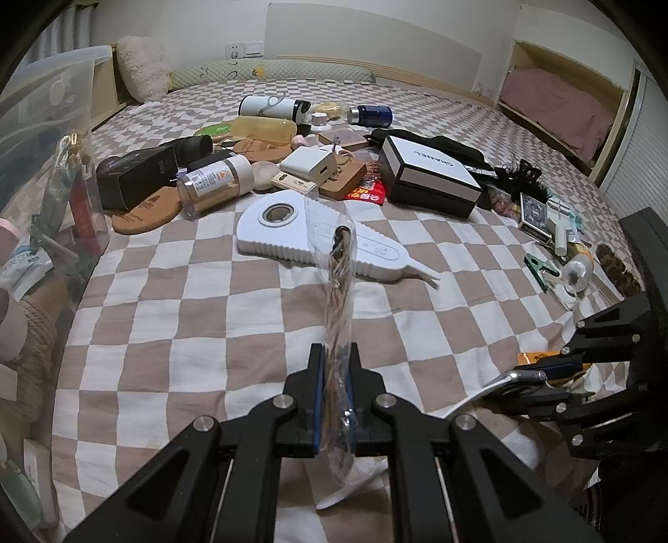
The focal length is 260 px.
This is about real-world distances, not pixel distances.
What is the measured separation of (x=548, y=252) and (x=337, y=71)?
1064mm

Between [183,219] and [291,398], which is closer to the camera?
[291,398]

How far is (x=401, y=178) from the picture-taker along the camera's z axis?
0.254 m

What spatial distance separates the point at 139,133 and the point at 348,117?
1.588ft

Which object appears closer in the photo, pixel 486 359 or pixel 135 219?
pixel 486 359

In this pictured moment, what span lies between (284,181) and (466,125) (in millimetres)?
778

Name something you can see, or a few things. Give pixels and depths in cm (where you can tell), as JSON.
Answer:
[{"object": "checked brown-and-white bedspread", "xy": [217, 317], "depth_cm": 16.6}, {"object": "clear plastic storage bin", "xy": [50, 138]}, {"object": "black-and-white gift box", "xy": [430, 175], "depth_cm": 24.9}]

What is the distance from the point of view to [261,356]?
0.500ft

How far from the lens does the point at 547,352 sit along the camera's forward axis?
16.6 cm

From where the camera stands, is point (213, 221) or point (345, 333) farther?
point (213, 221)

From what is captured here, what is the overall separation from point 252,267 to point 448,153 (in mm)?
305

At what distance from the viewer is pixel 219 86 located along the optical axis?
0.681 m

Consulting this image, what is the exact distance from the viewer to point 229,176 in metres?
0.240

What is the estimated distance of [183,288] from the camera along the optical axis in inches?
7.01

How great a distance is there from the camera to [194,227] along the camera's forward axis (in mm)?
227

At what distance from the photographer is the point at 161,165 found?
0.809 feet

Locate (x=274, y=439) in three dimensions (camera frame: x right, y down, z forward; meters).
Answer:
(-0.016, 0.044, 0.063)

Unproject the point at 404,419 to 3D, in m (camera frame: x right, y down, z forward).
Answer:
(0.022, 0.040, 0.068)
